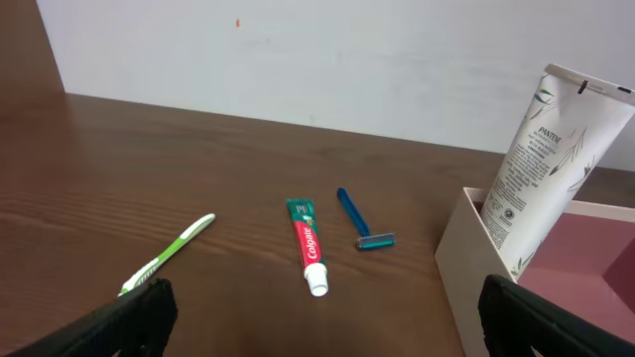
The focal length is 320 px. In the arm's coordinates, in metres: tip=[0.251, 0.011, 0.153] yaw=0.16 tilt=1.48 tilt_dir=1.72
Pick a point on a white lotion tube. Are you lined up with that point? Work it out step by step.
White lotion tube: pixel (580, 110)
Where the gripper would land if it went straight down: below the image
Offset right in the image ≈ 0.166 m
Offset up in the image ≈ 0.136 m
Image right, in the arm's axes = (cos(yaw), sin(yaw)) = (cos(0.16), sin(0.16)) = (0.987, 0.159)
Image up, in the arm's axes = (-sin(yaw), cos(yaw)) = (-0.159, 0.987)
Move = offset right × image right + offset up × image up = 0.166 × (0.987, 0.159) + 0.136 × (-0.159, 0.987) = (0.142, 0.161) m
Goal = tip + move = (0.251, 0.011) + (0.142, 0.161) = (0.393, 0.172) m
Distance to move = √(0.142² + 0.161²) = 0.215 m
Lined up (within 0.02 m)? 0.215 ≥ 0.02, so no
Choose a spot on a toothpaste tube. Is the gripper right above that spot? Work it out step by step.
Toothpaste tube: pixel (299, 204)
Where the gripper would land if it went straight down: below the image
Offset right in the image ≈ -0.006 m
Offset up in the image ≈ 0.255 m
Image right, in the arm's axes = (cos(yaw), sin(yaw)) = (cos(0.16), sin(0.16)) = (0.987, 0.159)
Image up, in the arm's axes = (-sin(yaw), cos(yaw)) = (-0.159, 0.987)
Move = offset right × image right + offset up × image up = -0.006 × (0.987, 0.159) + 0.255 × (-0.159, 0.987) = (-0.046, 0.251) m
Goal = tip + move = (0.251, 0.011) + (-0.046, 0.251) = (0.205, 0.262) m
Distance to move = √((-0.046)² + 0.251²) = 0.255 m
Lined up (within 0.02 m)? 0.255 ≥ 0.02, so no
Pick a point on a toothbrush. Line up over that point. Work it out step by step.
Toothbrush: pixel (144, 273)
Where the gripper would land if it went straight down: below the image
Offset right in the image ≈ -0.139 m
Offset up in the image ≈ 0.138 m
Image right, in the arm's axes = (cos(yaw), sin(yaw)) = (cos(0.16), sin(0.16)) = (0.987, 0.159)
Image up, in the arm's axes = (-sin(yaw), cos(yaw)) = (-0.159, 0.987)
Move = offset right × image right + offset up × image up = -0.139 × (0.987, 0.159) + 0.138 × (-0.159, 0.987) = (-0.159, 0.114) m
Goal = tip + move = (0.251, 0.011) + (-0.159, 0.114) = (0.092, 0.125) m
Distance to move = √((-0.159)² + 0.114²) = 0.196 m
Lined up before moving (within 0.02 m)? 0.196 ≥ 0.02, so no
